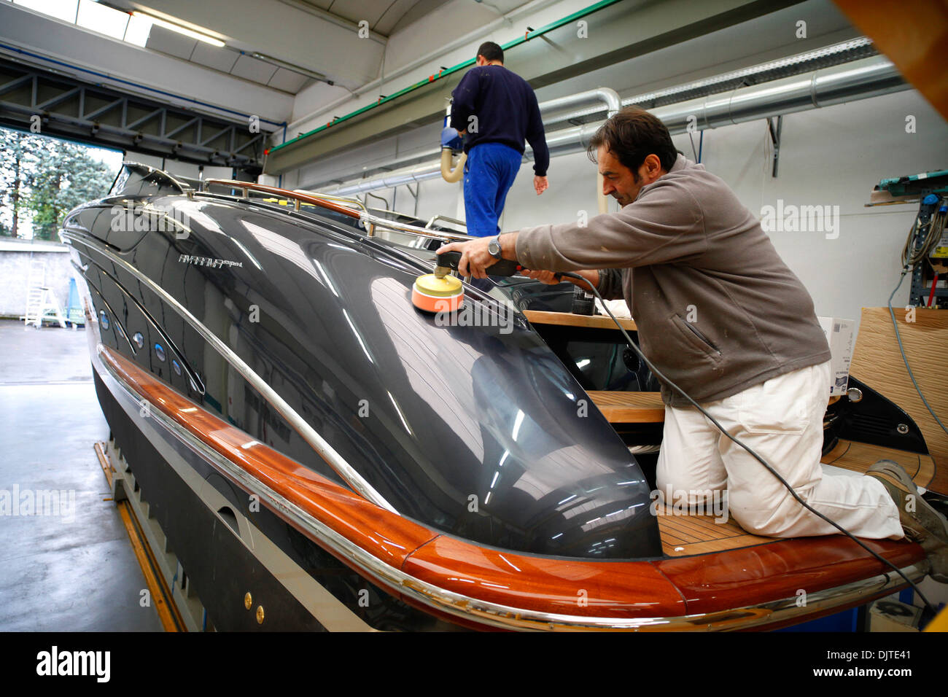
farther-by pixel (224,264) vs pixel (532,462): 0.52 m
viewer distance to the white work trousers at (786,451): 1.56 m
distance camera to pixel (867,586): 1.40 m
distance camera to pixel (530,418): 1.45 m
true distance pixel (530,418) to the white work trousers at (786,451): 0.66 m
distance between pixel (532,462) and pixel (867,586): 0.81 m
